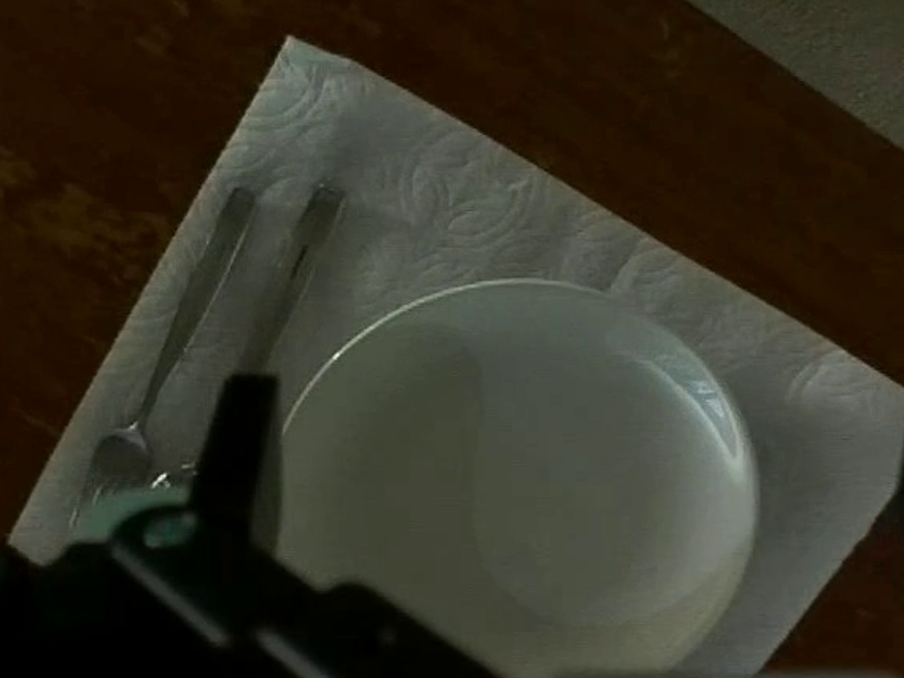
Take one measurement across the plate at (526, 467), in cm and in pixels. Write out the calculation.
Actual span ≈ 22.1 cm
Edges: (323, 368), (741, 577)
Apparent span = √((741 − 323)² + (577 − 368)²) = 467 px
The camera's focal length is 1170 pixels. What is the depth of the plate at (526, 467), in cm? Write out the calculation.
Distance from the camera = focal length × actual span ÷ apparent span = 1170 × 22.1 ÷ 467 = 55.4 cm
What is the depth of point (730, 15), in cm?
123.4
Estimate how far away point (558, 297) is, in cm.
49.6
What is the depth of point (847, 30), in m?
1.239
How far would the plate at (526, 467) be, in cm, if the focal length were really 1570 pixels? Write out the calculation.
Distance from the camera = focal length × actual span ÷ apparent span = 1570 × 22.1 ÷ 467 = 74.3 cm
